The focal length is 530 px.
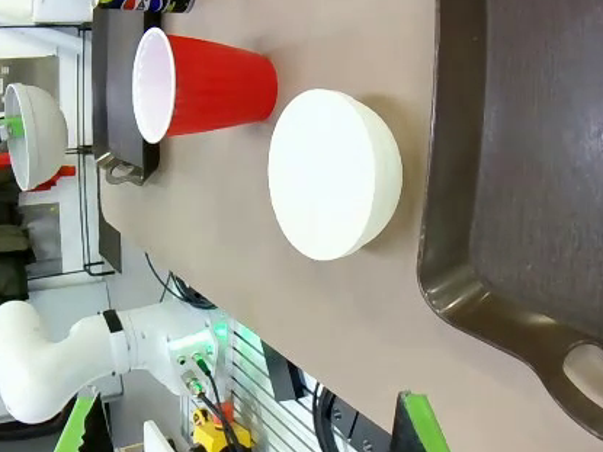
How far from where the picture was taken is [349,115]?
31.6 centimetres

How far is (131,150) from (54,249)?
3386 mm

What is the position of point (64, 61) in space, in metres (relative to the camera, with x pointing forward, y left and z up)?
(3.500, 1.716, 1.243)

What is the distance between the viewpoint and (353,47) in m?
0.374

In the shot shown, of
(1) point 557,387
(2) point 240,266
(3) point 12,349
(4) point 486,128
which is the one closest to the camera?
(1) point 557,387

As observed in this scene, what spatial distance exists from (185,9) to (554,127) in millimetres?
472

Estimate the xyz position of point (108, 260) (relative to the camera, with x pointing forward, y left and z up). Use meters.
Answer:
(4.005, 1.536, -0.271)

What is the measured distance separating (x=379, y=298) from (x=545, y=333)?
14.4 centimetres

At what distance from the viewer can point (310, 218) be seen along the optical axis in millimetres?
362

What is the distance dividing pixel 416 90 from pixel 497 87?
0.066 meters

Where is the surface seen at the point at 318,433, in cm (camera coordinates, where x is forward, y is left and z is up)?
(68.4, -2.8, -28.3)

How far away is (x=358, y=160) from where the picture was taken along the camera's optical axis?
314 millimetres

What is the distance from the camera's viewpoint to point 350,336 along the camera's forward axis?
41.1cm

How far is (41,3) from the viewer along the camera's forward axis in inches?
129.12

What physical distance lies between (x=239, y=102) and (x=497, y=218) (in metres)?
0.243

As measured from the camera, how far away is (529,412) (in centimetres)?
28.0

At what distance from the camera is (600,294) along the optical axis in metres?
0.238

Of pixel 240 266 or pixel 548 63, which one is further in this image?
pixel 240 266

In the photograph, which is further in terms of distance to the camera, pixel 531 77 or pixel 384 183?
pixel 384 183

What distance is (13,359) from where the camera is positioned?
715 mm

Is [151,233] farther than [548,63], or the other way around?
[151,233]

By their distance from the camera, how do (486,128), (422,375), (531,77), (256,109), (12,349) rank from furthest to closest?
1. (12,349)
2. (256,109)
3. (422,375)
4. (486,128)
5. (531,77)
